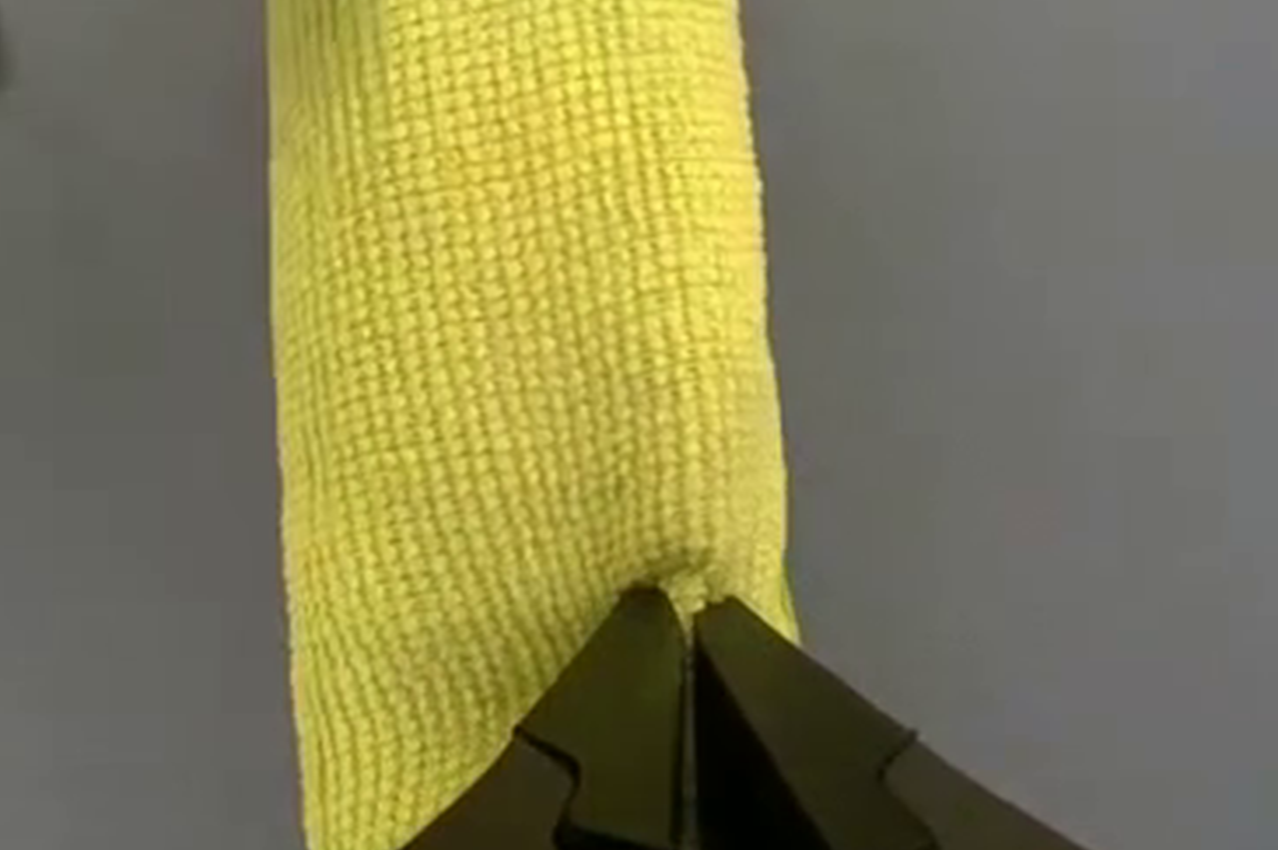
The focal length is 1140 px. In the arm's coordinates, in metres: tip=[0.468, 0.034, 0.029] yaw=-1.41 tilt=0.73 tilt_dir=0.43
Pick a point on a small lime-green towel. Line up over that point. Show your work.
Small lime-green towel: pixel (530, 418)
Where the gripper would land: (691, 677)
Offset right in the image ≈ -0.009 m
Offset up in the image ≈ 0.019 m
Image right, in the arm's axes = (cos(yaw), sin(yaw)) = (cos(-1.41), sin(-1.41)) = (0.160, -0.987)
Image up, in the arm's axes = (-sin(yaw), cos(yaw)) = (0.987, 0.160)
Move = offset right · image right + offset up · image up = -0.009 · (0.160, -0.987) + 0.019 · (0.987, 0.160) = (0.017, 0.012) m
Target = tip + move = (0.468, 0.034) + (0.017, 0.012) = (0.485, 0.046) m
Length of the move = √(0.017² + 0.012²) = 0.021 m
Lined up already (within 0.02 m)? 0.021 ≥ 0.02, so no
